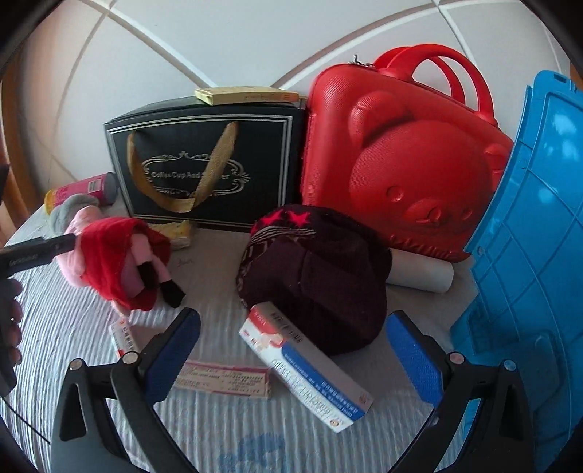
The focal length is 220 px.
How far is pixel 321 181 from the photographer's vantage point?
248 mm

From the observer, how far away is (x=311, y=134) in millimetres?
219

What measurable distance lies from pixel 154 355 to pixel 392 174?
0.247 m

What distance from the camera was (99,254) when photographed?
0.144 m

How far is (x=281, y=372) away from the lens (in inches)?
6.03

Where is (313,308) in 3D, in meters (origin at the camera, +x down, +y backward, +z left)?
(0.050, -0.176, -0.018)

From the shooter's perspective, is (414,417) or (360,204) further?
(360,204)

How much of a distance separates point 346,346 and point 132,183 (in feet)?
1.233

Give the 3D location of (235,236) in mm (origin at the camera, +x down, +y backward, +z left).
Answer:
(-12, -291, 73)

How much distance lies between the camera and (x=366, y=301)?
0.603 ft

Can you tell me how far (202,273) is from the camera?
9.56 inches

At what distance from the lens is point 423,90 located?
155mm

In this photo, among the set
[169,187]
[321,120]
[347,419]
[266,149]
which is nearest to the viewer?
[347,419]

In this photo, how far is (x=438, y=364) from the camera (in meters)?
0.062

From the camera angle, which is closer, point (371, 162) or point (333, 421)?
point (333, 421)

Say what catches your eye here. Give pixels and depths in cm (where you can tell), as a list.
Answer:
- blue container [528, 255]
- red bear-faced case [405, 160]: 19.9 cm
- dark knit hat [317, 277]: 17.8 cm
- blue-and-white carton [310, 371]: 14.2 cm

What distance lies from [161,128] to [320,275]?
0.262 m

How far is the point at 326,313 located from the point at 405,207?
15.8 cm
